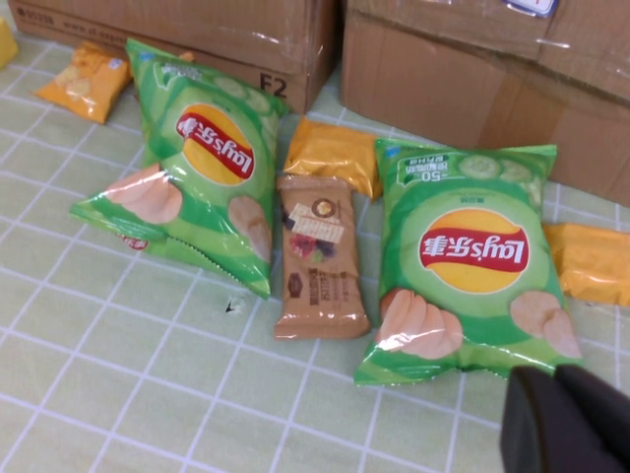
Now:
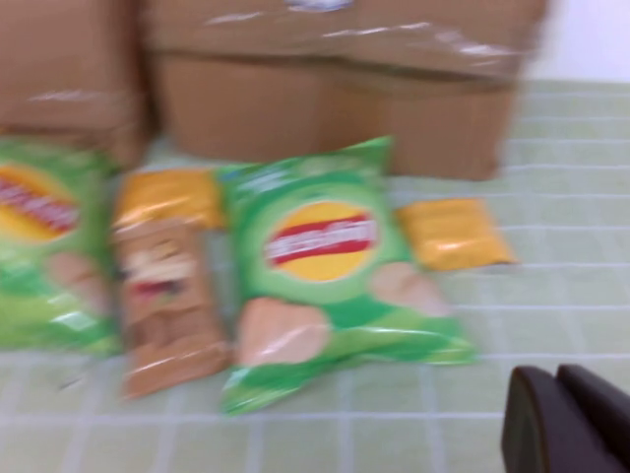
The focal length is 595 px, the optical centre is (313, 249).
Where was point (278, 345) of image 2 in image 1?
[413, 338]
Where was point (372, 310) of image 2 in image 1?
[506, 333]
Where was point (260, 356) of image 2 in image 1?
[396, 342]
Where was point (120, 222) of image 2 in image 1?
[288, 169]
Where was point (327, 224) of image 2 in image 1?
[482, 235]
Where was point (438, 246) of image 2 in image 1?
[582, 277]
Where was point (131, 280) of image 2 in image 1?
[293, 230]
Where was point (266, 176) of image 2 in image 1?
[431, 165]
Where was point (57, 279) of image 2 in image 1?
[236, 224]
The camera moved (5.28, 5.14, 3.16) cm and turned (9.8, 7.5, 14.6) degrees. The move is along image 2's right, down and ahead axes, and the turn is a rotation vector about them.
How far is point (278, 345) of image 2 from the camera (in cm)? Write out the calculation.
Same point in image 1: (413, 338)
Lens distortion: small
Without the rotation = (413, 338) rotated by (-9.8, -7.5, -14.6) degrees = (370, 423)
Disparity in x = 370 - 278 = 92 px
Pixels from centre = 370 - 313 = 57 px
Depth = (focal length · move right - pixels from centre · move ahead) / disparity = (595 · 5.28 - 57 · 3.16) / 92 = (3141.6 - 180.12) / 92 = 2961.48 / 92 = 32.2 cm
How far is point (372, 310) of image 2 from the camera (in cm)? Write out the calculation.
Same point in image 1: (506, 333)
Lens distortion: small
Without the rotation = (506, 333) rotated by (-9.8, -7.5, -14.6) degrees = (456, 392)
Disparity in x = 456 - 372 = 84 px
Pixels from centre = 456 - 313 = 143 px
Depth = (focal length · move right - pixels from centre · move ahead) / disparity = (595 · 5.28 - 143 · 3.16) / 84 = (3141.6 - 451.88) / 84 = 2689.72 / 84 = 32.0 cm
